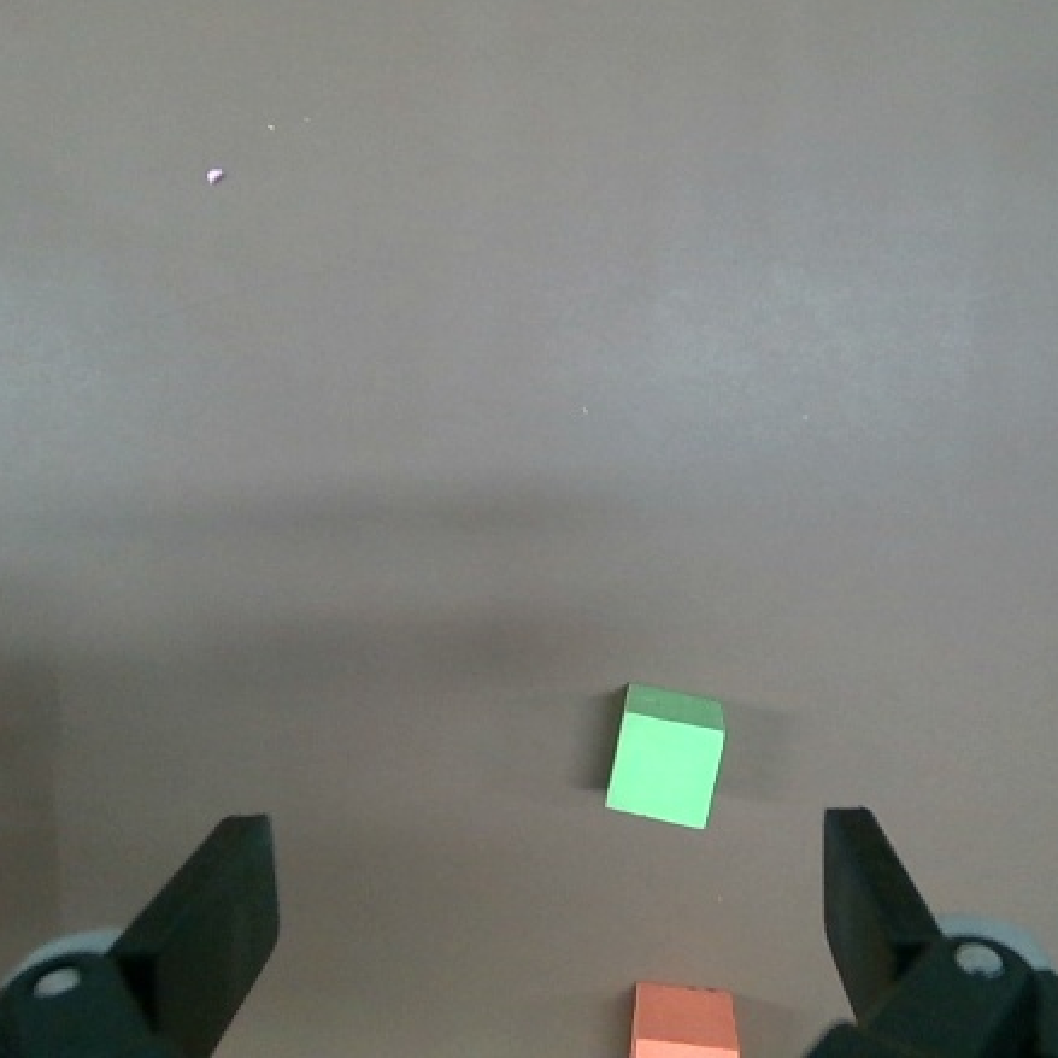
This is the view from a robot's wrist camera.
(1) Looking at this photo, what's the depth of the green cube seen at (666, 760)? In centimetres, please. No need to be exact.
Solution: 54 cm
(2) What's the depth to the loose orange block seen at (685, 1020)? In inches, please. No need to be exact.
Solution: 23 in
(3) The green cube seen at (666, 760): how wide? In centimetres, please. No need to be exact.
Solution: 6 cm
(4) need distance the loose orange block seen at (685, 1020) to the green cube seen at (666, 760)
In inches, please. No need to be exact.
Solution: 7 in
